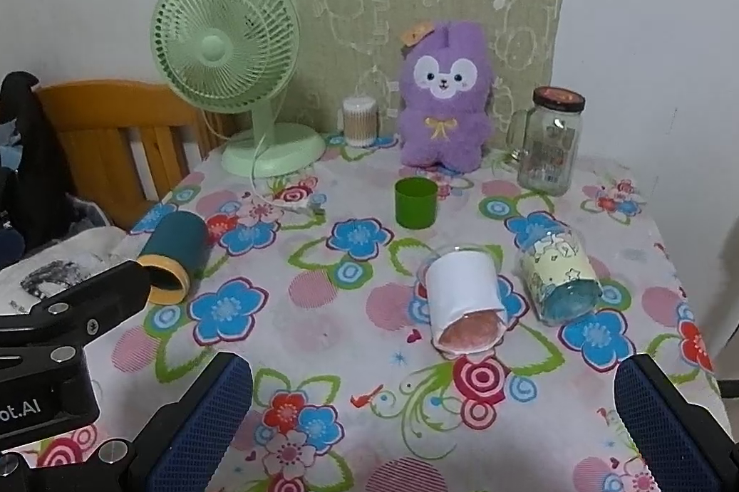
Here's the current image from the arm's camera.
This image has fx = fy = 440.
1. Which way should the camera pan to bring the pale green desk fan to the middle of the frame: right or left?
Left
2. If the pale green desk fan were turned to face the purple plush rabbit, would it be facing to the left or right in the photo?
Right
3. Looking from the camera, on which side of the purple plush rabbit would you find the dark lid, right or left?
Right
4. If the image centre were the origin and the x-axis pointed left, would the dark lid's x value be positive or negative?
Negative
